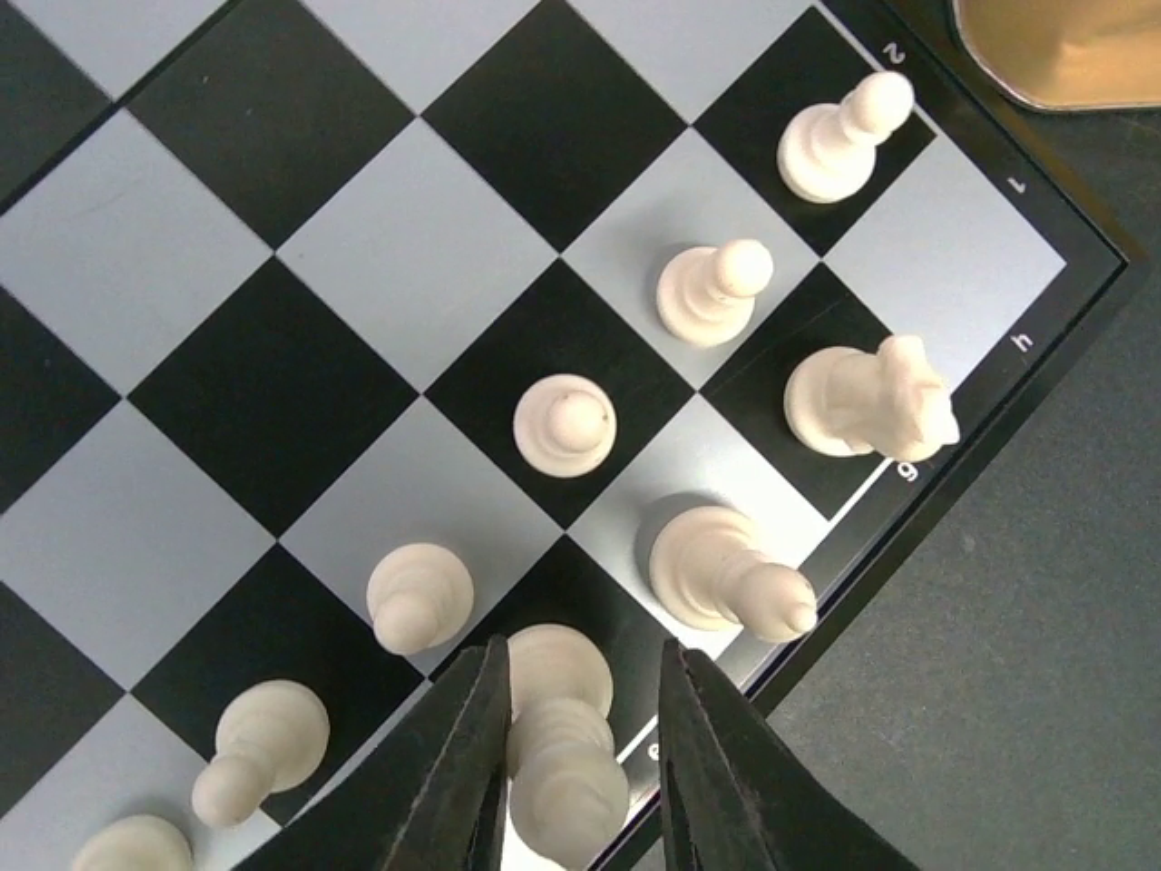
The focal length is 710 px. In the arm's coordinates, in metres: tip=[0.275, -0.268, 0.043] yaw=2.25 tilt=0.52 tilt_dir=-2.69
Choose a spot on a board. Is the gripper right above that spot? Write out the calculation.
Board: pixel (309, 231)
Spot straight below the gripper: (581, 668)
Offset right in the image ≈ -0.042 m
Offset up in the image ≈ 0.066 m
Image right, in the arm's axes = (cos(yaw), sin(yaw)) = (cos(2.25), sin(2.25)) = (-0.628, 0.778)
Image up, in the arm's axes = (-sin(yaw), cos(yaw)) = (-0.778, -0.628)
Move = offset right × image right + offset up × image up = -0.042 × (-0.628, 0.778) + 0.066 × (-0.778, -0.628) = (-0.025, -0.074) m
New position = tip + move = (0.275, -0.268) + (-0.025, -0.074) = (0.250, -0.342) m
Distance to move = √((-0.025)² + (-0.074)²) = 0.078 m
Lined up (within 0.02 m)? 0.078 ≥ 0.02, so no
